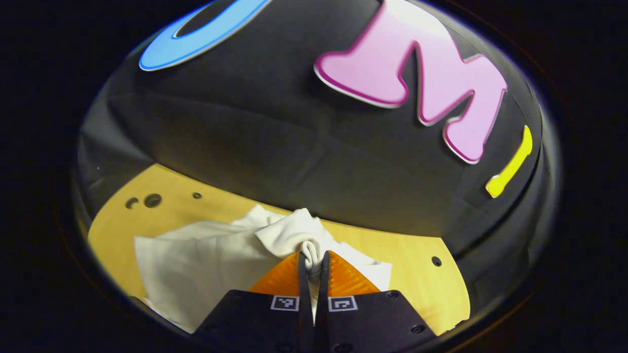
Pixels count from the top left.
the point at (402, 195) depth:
272 millimeters
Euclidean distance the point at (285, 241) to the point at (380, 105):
203 millimeters
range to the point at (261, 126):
208 millimeters
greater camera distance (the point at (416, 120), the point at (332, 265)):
the point at (416, 120)
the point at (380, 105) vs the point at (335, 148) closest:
the point at (380, 105)
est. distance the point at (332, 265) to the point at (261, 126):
204 millimeters
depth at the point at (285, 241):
146 millimeters
